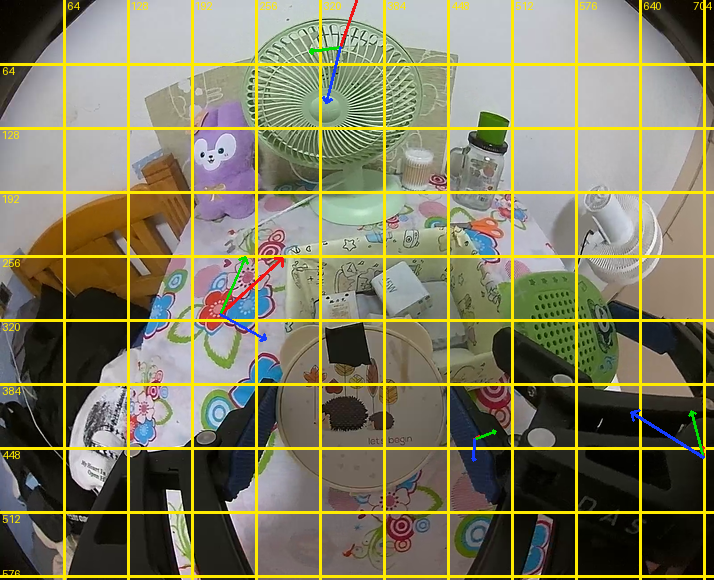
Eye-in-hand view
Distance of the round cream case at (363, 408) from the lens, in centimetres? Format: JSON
{"answer_cm": 10.9}
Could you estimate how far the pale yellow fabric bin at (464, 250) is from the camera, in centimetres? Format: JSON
{"answer_cm": 28.0}
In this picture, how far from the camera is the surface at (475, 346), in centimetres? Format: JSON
{"answer_cm": 27.5}
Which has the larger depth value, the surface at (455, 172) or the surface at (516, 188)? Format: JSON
{"answer": "surface at (516, 188)"}
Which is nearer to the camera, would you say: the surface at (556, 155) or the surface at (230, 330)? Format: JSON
{"answer": "surface at (230, 330)"}
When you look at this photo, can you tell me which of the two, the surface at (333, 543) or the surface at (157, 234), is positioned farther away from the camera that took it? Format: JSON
{"answer": "surface at (157, 234)"}
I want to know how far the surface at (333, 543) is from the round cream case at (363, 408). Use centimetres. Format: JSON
{"answer_cm": 20.9}
